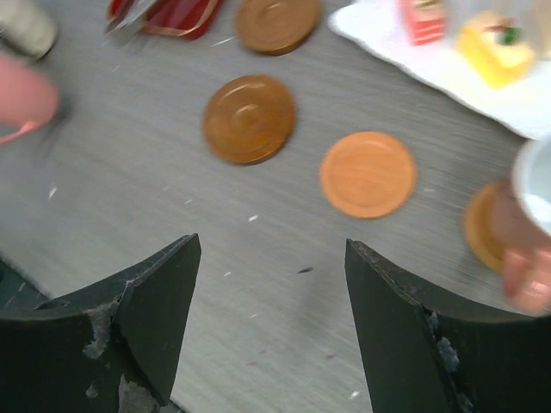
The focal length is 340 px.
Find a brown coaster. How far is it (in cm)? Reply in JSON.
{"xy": [250, 115], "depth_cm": 37.8}
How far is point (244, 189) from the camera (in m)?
0.361
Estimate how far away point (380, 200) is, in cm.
31.6
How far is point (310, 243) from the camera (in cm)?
32.8
